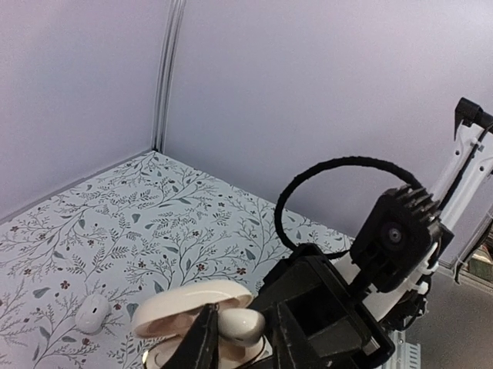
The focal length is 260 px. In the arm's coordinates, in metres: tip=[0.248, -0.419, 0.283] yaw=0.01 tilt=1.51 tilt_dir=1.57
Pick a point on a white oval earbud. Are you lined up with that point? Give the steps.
White oval earbud: at (240, 326)
Spot straight below the gripper: below the image
Offset right in the image ≈ -0.002 m
Offset up in the image ≈ -0.009 m, ignoring height (the point only appears above the landing spot because of the viewpoint)
Image right, in the arm's axes = (cos(yaw), sin(yaw)) = (cos(0.01), sin(0.01)) = (1.000, 0.010)
Image up, in the arm's axes = (-sin(yaw), cos(yaw)) = (-0.010, 1.000)
Move = offset right * image right + offset up * image up = -0.002 * (1.000, 0.010) + (-0.009) * (-0.010, 1.000) = (-0.002, -0.009) m
Goal = tip + move = (0.248, -0.419) + (-0.002, -0.009) = (0.246, -0.428) m
Length of the move = sqrt((-0.002)^2 + (-0.009)^2) = 0.009 m
Lined up (within 0.02 m)? 0.009 < 0.02, so yes
